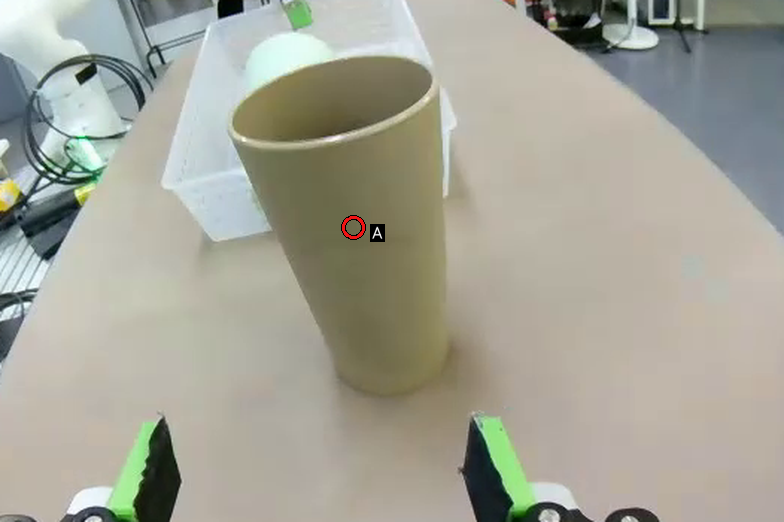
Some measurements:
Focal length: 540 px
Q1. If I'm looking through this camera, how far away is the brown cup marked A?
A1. Roughly 19.9 cm

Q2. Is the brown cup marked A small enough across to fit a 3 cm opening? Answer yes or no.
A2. No

